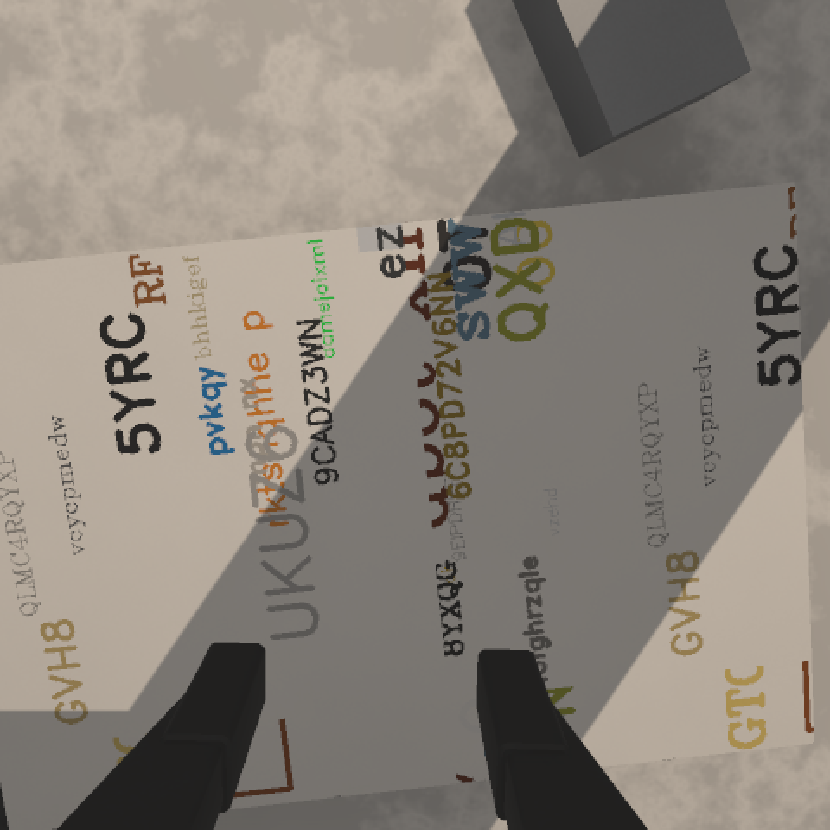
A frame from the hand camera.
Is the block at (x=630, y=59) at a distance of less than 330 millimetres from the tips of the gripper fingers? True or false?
true

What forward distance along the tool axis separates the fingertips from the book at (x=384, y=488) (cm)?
9.4 centimetres

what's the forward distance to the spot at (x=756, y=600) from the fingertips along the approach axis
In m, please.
0.098 metres

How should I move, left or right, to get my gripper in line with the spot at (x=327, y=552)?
left

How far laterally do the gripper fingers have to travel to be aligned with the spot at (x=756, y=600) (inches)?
3.9 inches to the right

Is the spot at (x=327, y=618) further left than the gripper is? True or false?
true

